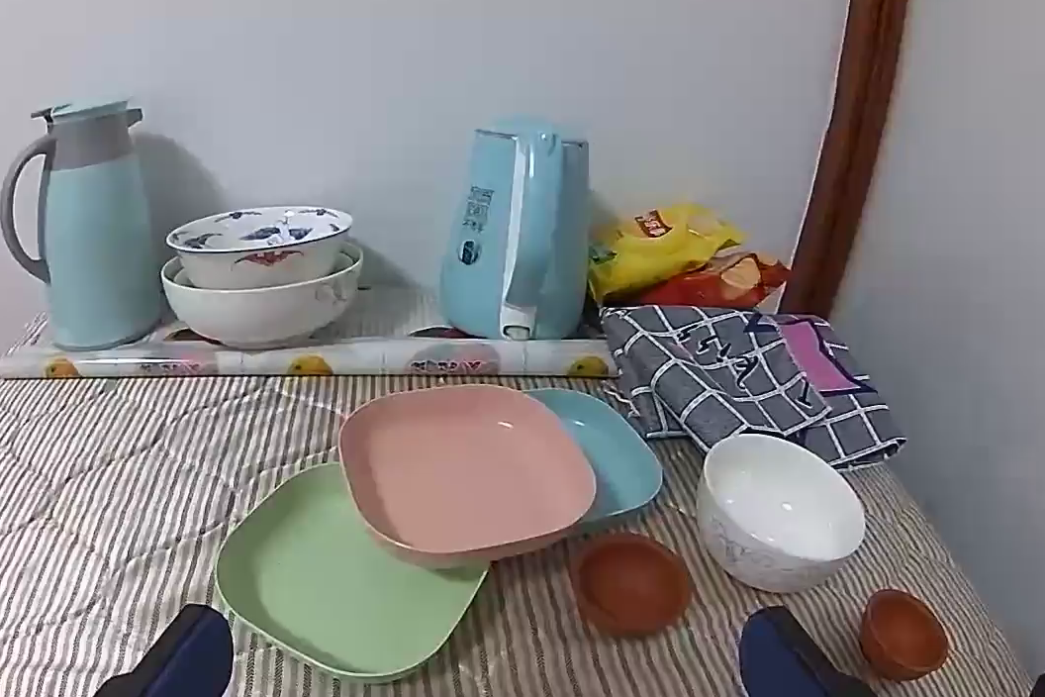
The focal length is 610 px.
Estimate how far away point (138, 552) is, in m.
0.339
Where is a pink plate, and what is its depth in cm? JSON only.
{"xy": [456, 474], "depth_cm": 37.9}
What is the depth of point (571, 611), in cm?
34.9
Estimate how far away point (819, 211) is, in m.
0.676
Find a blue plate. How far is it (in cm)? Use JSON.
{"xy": [626, 469], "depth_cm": 43.3}
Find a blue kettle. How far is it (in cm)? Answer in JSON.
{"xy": [517, 247], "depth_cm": 49.9}
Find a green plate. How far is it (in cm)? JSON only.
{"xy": [302, 572], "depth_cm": 34.2}
